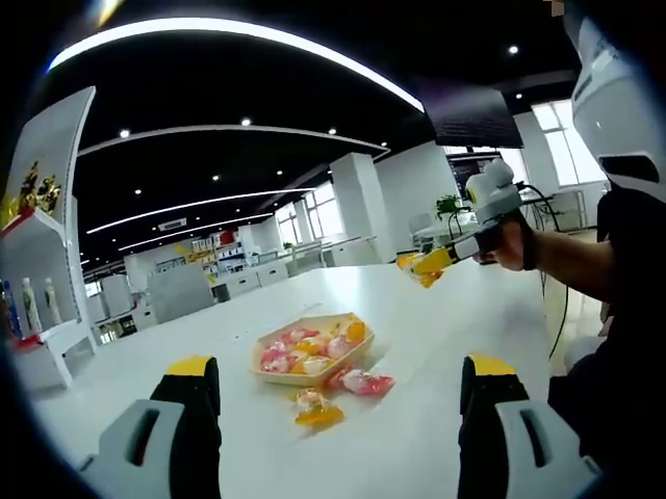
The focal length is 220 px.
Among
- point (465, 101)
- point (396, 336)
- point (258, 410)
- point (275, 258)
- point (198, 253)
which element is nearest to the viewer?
point (258, 410)

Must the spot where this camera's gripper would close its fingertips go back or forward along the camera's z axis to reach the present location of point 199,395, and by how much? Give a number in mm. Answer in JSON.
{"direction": "back", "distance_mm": 63}

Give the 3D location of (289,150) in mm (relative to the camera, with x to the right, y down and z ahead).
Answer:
(-980, -2019, 3885)

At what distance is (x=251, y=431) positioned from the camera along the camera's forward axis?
6.95 inches

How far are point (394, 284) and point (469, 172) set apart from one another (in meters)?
0.632

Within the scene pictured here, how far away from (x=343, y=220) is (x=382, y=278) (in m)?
4.063

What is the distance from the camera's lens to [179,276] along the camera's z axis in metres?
1.191

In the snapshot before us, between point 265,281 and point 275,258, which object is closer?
point 265,281

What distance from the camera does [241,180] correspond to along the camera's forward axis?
4546mm

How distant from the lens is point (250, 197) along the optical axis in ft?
17.593

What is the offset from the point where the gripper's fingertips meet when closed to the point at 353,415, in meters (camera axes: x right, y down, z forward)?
(0.017, 0.124, 0.067)

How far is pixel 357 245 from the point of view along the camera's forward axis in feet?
12.363

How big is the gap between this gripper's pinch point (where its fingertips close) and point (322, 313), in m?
0.448

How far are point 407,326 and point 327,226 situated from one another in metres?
5.263

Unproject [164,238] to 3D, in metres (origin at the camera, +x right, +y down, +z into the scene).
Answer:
(-4.967, -0.428, 4.779)

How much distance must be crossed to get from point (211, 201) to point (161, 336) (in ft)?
16.083

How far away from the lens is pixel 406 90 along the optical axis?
2187mm

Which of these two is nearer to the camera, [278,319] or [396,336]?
[396,336]

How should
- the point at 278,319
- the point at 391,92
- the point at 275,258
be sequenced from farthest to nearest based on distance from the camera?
the point at 275,258
the point at 391,92
the point at 278,319

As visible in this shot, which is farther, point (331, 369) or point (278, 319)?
point (278, 319)

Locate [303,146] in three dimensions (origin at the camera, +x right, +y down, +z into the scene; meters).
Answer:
(-0.714, -2.094, 3.883)

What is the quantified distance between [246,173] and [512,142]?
15.562 feet

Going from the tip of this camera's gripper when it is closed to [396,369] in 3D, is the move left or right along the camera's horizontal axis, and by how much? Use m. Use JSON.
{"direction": "right", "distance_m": 0.078}

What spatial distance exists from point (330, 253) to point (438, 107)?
2.690 m

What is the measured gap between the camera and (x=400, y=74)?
2.068m

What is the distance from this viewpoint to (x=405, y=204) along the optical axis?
16.586ft

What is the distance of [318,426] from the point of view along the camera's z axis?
18.1 cm
